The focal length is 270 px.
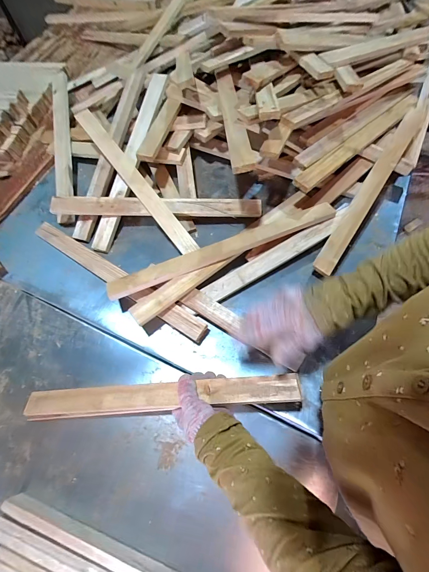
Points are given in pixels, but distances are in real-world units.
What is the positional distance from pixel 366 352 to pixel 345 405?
0.193 ft

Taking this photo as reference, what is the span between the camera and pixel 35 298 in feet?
1.978

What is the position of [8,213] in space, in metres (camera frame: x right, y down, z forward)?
(-0.549, -0.194, 0.710)

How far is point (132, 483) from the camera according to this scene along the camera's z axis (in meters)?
0.464

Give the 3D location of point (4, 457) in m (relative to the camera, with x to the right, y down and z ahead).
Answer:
(-0.387, 0.315, 0.489)

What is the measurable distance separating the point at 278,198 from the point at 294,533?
2.067 ft

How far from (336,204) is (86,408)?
27.91 inches

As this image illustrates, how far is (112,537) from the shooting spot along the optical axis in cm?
43.2

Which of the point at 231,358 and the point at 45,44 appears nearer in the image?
the point at 231,358

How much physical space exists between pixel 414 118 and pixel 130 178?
72.0 cm

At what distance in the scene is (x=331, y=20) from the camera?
0.747 m

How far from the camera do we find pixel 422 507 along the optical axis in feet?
0.519

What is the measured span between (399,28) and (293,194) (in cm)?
65.6

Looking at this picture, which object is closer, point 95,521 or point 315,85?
point 95,521

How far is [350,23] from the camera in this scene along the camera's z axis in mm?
748

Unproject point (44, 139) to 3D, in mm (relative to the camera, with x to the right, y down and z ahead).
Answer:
(-502, -432, 787)

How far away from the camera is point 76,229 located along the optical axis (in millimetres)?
650

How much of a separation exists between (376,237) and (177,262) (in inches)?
17.97

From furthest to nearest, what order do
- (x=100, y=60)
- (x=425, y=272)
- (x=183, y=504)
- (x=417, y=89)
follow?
1. (x=100, y=60)
2. (x=417, y=89)
3. (x=183, y=504)
4. (x=425, y=272)

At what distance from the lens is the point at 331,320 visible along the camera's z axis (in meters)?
0.367

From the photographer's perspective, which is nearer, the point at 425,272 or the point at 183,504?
the point at 425,272

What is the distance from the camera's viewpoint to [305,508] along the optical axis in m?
0.288

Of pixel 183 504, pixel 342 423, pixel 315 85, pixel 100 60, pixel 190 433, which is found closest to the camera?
pixel 342 423
